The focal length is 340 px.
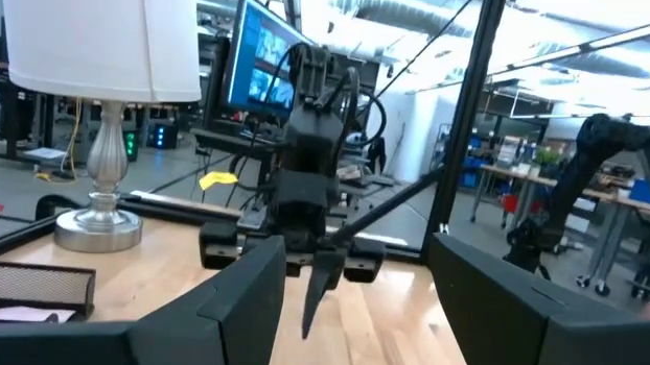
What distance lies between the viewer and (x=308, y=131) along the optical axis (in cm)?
34.2

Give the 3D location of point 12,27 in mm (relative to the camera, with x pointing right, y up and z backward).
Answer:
(-386, 191, -416)

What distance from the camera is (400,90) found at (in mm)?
4780

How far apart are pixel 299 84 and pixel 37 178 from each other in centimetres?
399.6

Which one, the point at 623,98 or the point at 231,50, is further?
the point at 623,98

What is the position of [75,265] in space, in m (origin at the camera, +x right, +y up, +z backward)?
(-0.358, -0.119, -0.480)

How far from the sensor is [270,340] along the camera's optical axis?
0.284 ft

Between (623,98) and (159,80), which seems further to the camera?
(623,98)

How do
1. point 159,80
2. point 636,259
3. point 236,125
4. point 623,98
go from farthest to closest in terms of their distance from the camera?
point 623,98 > point 636,259 > point 236,125 > point 159,80

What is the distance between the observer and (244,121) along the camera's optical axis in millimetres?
1431

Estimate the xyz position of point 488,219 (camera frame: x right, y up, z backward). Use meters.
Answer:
(2.295, -0.522, -4.730)

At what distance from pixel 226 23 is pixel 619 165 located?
506.3cm

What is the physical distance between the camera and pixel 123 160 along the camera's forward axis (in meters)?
0.56

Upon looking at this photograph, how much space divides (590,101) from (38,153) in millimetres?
6772

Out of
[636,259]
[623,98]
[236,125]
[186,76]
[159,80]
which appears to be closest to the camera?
[159,80]

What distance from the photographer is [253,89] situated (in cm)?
139.5

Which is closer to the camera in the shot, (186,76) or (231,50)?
(186,76)

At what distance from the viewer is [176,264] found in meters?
0.55

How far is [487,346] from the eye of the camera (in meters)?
0.07

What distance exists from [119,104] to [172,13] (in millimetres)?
168

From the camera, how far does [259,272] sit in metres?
0.08

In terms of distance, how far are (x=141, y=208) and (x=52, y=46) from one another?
379 millimetres

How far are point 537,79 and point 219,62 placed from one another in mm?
4874
